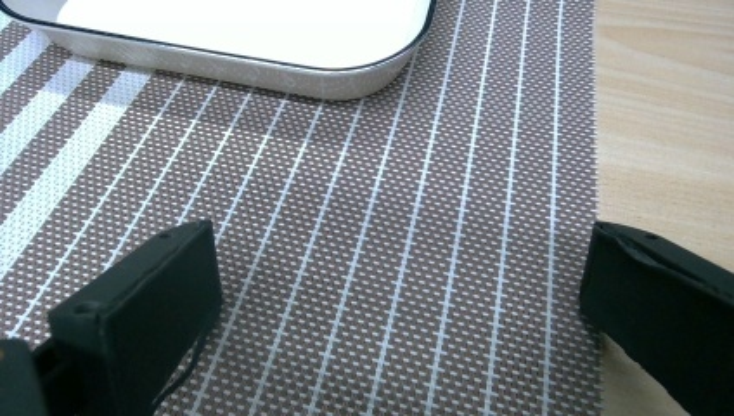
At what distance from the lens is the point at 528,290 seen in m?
0.097

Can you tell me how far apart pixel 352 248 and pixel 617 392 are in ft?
0.234

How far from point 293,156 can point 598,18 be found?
0.132 metres

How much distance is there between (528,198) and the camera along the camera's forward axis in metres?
0.110

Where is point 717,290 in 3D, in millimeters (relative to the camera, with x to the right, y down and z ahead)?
(52, 12, 56)

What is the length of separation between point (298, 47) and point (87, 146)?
0.077 m

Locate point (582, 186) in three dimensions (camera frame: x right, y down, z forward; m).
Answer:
(0.065, -0.006, 0.112)

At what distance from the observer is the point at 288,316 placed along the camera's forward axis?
94 millimetres

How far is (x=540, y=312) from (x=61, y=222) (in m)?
0.133

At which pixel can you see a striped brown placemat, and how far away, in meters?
(390, 226), 0.105 meters

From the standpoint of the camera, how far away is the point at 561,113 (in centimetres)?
12.5

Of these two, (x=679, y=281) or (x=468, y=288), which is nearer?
(x=679, y=281)

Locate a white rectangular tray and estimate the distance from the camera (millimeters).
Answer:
(260, 40), 139 millimeters

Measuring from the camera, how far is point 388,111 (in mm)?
125

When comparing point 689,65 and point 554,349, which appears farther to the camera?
point 689,65

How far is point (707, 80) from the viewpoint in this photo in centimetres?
13.2

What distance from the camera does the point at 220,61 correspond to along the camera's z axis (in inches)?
4.52

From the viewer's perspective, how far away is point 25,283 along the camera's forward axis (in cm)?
9.8
